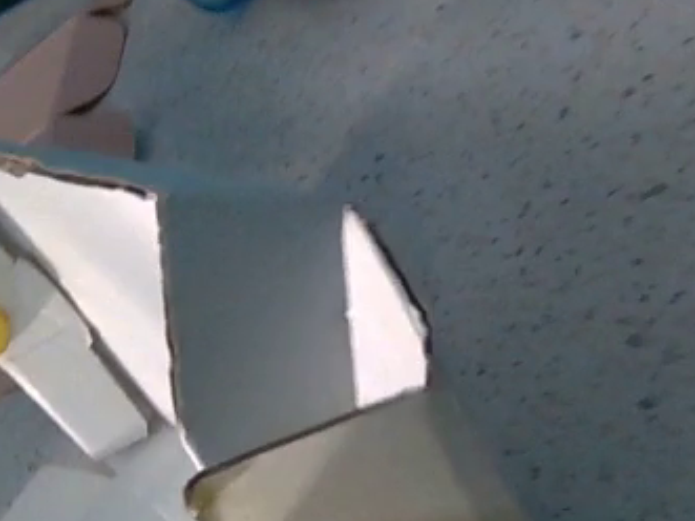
Work out how far the spot at column 591, row 211 is from the camera's viewpoint.

Roughly 23.2 cm.

Is the spot at column 152, row 72 further away from the camera than the spot at column 605, row 272? True or false?

True.

How far is the spot at column 605, row 272 located from the spot at column 498, row 129?

Roughly 7.3 cm.

Length of the straight line joining the spot at column 152, row 72 and the spot at column 609, row 240?

Roughly 32.5 cm.

How far off is the spot at column 607, row 160 from whoever took this picture?

Roughly 23.8 cm.

Work out how far the spot at column 609, row 240 is from the camera's viewpoint.

Roughly 22.3 cm.

Quick one: depth of the spot at column 328, row 131?

Roughly 33.2 cm.

